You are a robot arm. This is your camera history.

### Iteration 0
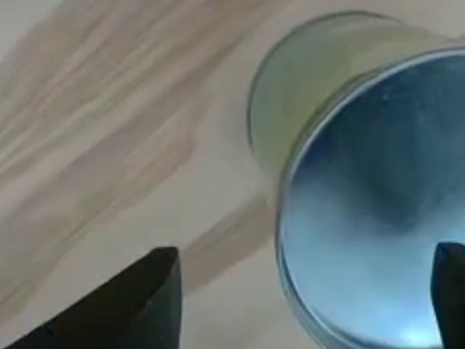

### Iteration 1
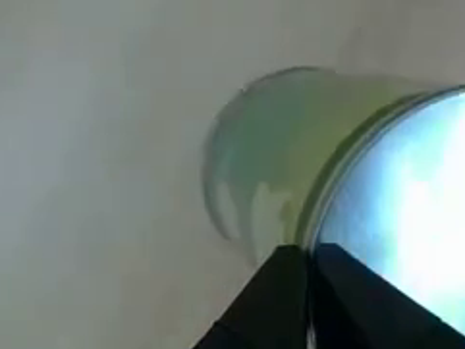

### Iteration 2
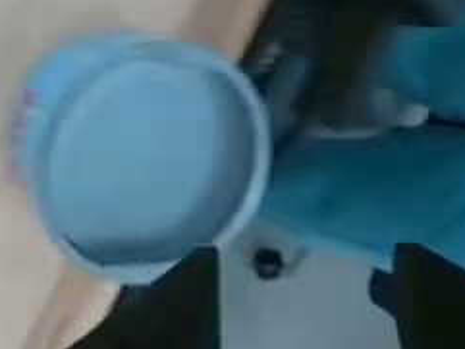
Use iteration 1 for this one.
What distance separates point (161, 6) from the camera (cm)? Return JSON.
{"value_cm": 28.9}

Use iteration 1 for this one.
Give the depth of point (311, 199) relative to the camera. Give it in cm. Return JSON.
{"value_cm": 11.2}


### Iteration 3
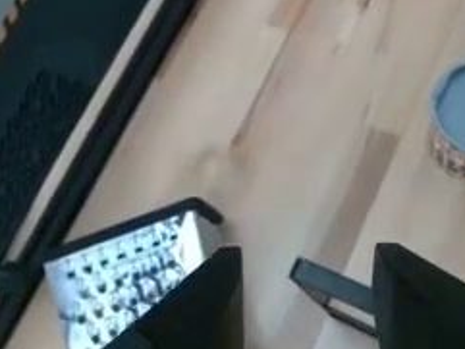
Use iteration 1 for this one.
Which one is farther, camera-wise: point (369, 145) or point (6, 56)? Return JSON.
{"value": "point (6, 56)"}


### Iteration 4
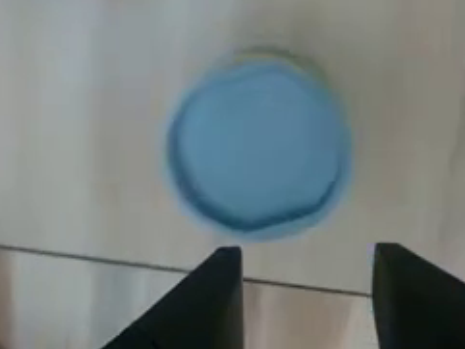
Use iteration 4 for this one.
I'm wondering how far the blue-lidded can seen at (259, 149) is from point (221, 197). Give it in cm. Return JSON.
{"value_cm": 2.3}

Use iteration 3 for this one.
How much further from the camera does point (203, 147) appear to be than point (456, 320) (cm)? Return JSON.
{"value_cm": 45.3}


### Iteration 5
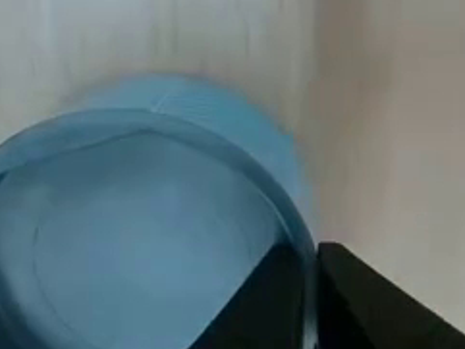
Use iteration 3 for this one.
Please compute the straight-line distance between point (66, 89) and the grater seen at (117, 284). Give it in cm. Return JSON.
{"value_cm": 54.8}

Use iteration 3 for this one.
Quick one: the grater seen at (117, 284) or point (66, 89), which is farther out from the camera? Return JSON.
{"value": "point (66, 89)"}

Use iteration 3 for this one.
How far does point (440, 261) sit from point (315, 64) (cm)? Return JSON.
{"value_cm": 20.2}

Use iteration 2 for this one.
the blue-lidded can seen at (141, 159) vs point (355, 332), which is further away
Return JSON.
{"value": "point (355, 332)"}

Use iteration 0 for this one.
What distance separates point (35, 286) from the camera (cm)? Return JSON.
{"value_cm": 22.0}

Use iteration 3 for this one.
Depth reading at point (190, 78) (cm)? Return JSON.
{"value_cm": 55.2}

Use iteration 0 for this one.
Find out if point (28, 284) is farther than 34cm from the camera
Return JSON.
{"value": false}

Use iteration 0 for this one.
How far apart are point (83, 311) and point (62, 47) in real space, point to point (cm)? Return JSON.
{"value_cm": 13.3}

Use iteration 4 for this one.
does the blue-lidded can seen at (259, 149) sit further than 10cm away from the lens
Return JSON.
{"value": true}

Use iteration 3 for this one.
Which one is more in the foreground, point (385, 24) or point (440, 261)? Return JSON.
{"value": "point (440, 261)"}

